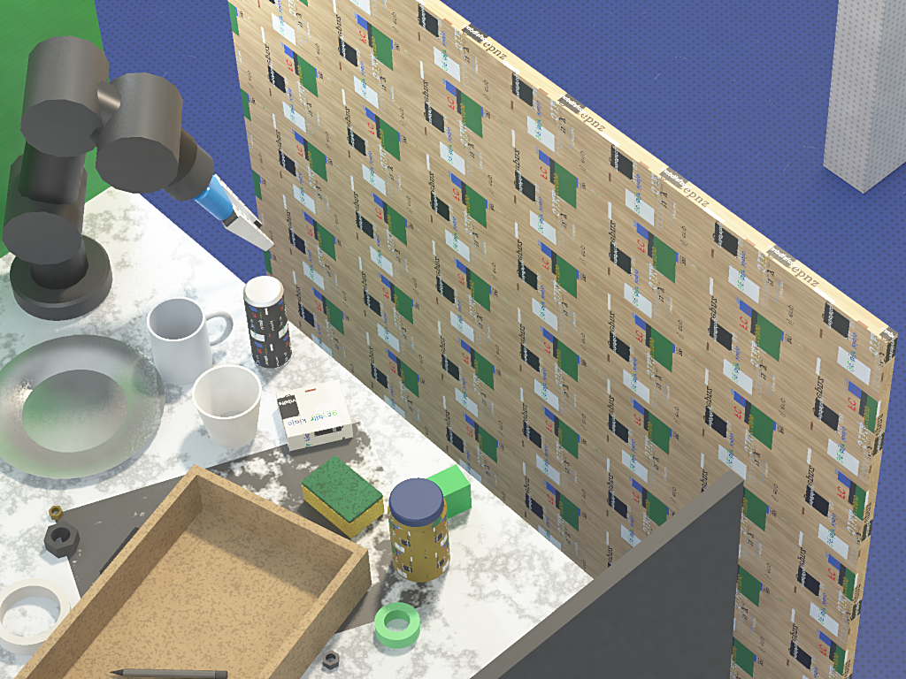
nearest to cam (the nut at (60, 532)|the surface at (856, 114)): the nut at (60, 532)
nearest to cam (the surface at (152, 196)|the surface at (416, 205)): the surface at (416, 205)
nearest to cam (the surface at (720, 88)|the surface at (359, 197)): the surface at (359, 197)
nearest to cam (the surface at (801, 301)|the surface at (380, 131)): the surface at (801, 301)
